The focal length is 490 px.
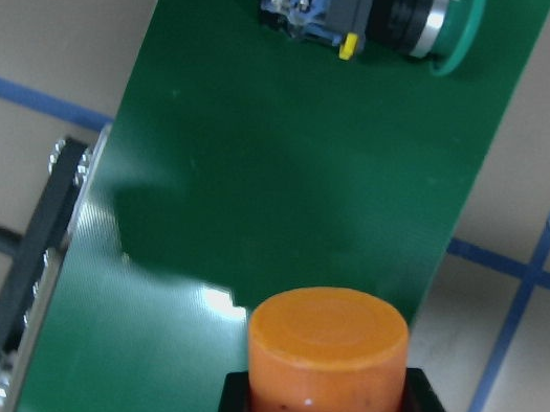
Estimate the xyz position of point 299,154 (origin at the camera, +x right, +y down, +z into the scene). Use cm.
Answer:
(1.0, -2.1, 20.1)

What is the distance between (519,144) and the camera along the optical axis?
0.936ft

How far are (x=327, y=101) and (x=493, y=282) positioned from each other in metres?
0.173

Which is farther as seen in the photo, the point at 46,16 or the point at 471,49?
the point at 46,16

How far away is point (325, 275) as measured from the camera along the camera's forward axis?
0.208m

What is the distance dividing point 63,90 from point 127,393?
0.160m

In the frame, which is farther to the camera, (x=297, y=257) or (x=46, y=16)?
(x=46, y=16)

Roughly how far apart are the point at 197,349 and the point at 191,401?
0.078 ft

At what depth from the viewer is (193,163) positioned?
0.199m

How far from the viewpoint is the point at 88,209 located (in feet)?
0.653

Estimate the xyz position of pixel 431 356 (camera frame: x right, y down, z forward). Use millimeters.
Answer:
(97, 94, 298)

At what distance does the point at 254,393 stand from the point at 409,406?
43 millimetres

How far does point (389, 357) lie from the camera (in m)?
0.127

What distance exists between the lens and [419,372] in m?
0.141

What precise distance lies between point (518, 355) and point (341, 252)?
0.176 m

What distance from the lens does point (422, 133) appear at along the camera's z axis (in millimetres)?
203

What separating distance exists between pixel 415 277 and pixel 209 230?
91 mm

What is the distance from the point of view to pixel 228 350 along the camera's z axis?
209 mm

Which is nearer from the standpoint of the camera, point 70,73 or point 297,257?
point 297,257

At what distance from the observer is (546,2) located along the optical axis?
0.200 metres

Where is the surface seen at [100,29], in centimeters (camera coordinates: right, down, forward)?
(-9.2, -9.3, 26.0)
